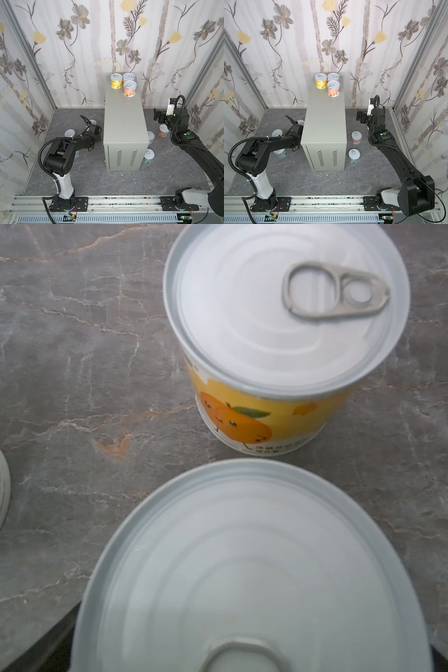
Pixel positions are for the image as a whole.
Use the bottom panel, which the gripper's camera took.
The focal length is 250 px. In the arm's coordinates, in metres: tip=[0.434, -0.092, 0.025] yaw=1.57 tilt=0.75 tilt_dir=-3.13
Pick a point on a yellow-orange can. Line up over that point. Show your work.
Yellow-orange can: pixel (286, 321)
Going straight down, the gripper lands at: (231, 589)
Error right in the image ≈ 0.018 m
Error up in the image ≈ 0.078 m
Image right, in the arm's axes = (cos(yaw), sin(yaw)) = (cos(1.57), sin(1.57)) = (0.001, 1.000)
Image up, in the arm's axes = (-sin(yaw), cos(yaw)) = (-1.000, 0.001)
Move = error right · image right + error up · image up = 0.018 · (0.001, 1.000) + 0.078 · (-1.000, 0.001) = (-0.078, 0.018) m
Target = tip + move = (0.434, -0.092) + (-0.078, 0.018) = (0.356, -0.074) m
Distance to move = √((-0.078)² + 0.018²) = 0.080 m
Already lined up (within 0.02 m)? 0.080 ≥ 0.02, so no
